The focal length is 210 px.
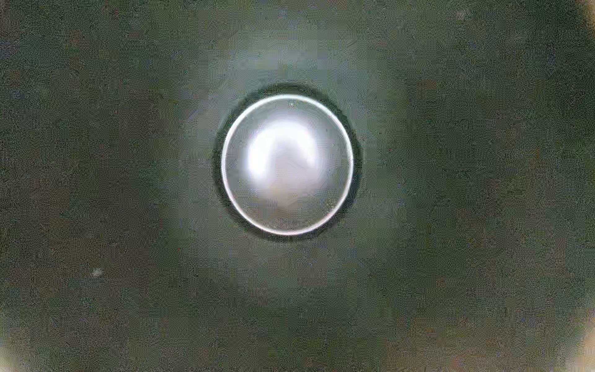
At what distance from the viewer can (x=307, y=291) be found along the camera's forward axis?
7.5cm

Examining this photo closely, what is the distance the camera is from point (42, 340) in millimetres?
42

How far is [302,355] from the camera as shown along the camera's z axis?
0.059 metres
